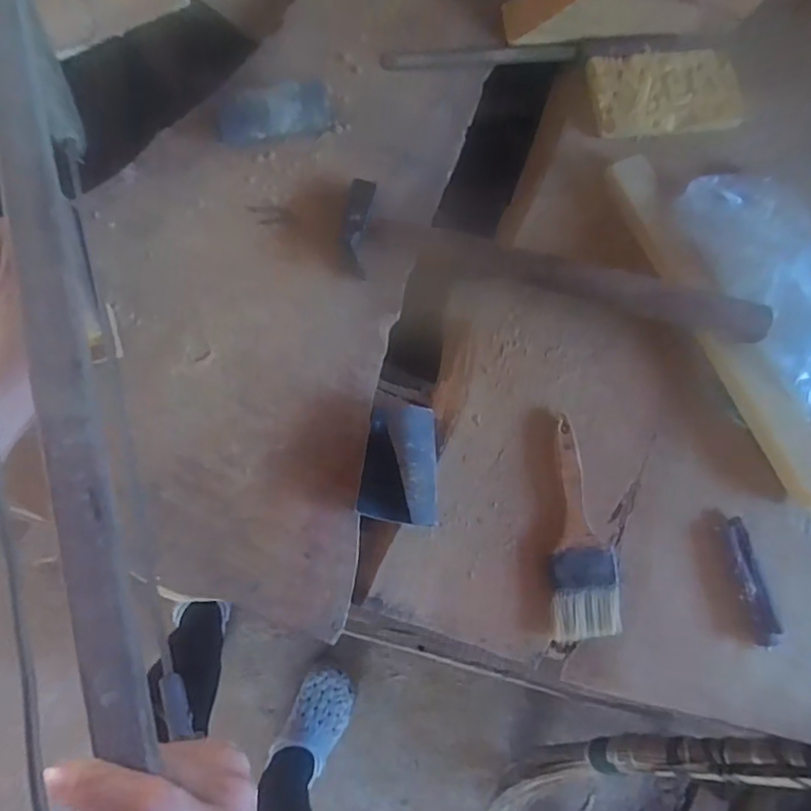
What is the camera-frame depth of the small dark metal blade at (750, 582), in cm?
50.8
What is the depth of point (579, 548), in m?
0.503
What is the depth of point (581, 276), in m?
0.507
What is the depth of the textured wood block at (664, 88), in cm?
58.6
